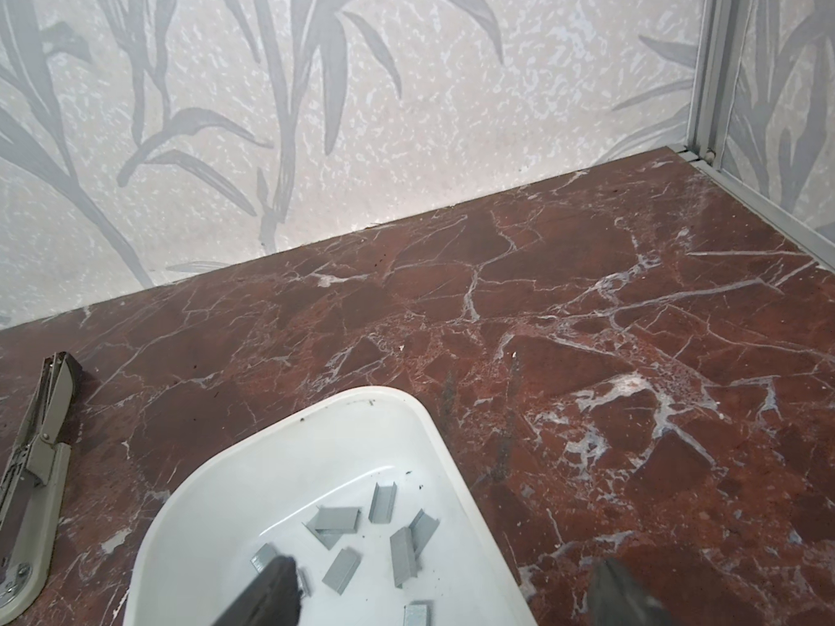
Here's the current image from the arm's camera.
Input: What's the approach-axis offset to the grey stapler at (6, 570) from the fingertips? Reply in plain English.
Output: The grey stapler at (6, 570) lies ahead of the gripper tips, along the gripper axis, by 131 mm.
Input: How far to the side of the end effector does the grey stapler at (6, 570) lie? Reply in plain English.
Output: In the left-right direction, the grey stapler at (6, 570) is displaced from the claw by 296 mm to the left.
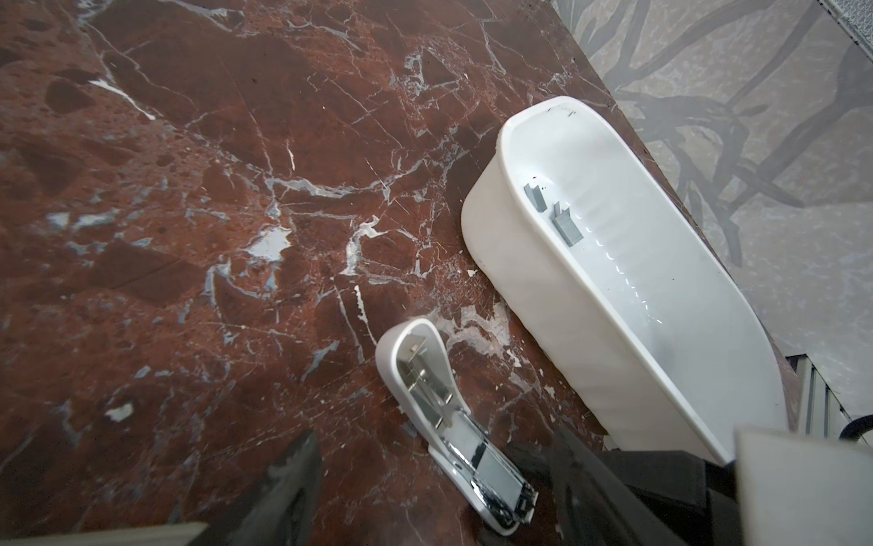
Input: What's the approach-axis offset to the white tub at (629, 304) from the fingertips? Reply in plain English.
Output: The white tub lies ahead of the gripper tips, along the gripper axis, by 172 mm.
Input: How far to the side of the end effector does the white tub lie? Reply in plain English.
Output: In the left-right direction, the white tub is displaced from the claw by 178 mm to the right.
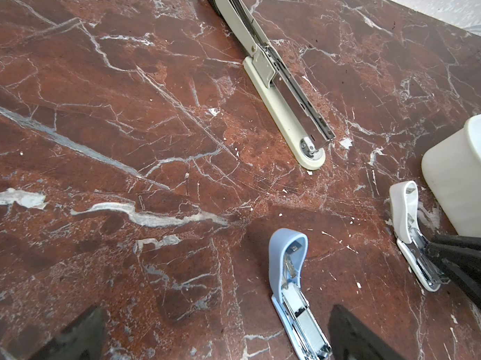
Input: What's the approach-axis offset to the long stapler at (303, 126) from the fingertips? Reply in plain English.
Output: The long stapler at (303, 126) lies ahead of the gripper tips, along the gripper axis, by 192 mm.
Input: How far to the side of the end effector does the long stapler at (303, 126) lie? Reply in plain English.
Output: In the left-right direction, the long stapler at (303, 126) is displaced from the claw by 99 mm to the right.
